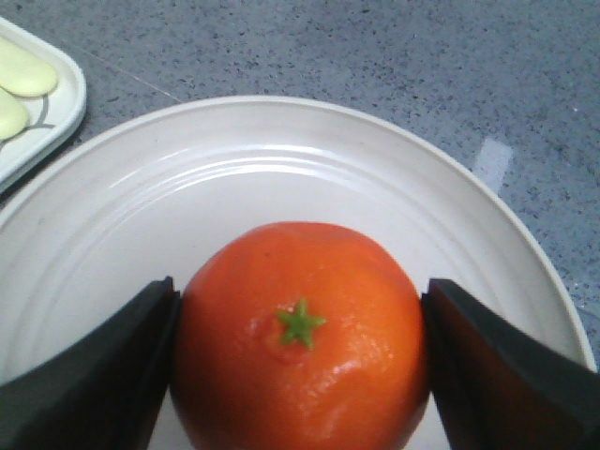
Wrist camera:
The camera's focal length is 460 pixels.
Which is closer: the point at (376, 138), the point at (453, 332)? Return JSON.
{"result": "point at (453, 332)"}
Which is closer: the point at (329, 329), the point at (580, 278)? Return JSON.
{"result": "point at (329, 329)"}
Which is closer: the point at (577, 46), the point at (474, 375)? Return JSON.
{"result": "point at (474, 375)"}
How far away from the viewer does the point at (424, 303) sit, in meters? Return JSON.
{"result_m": 0.113}
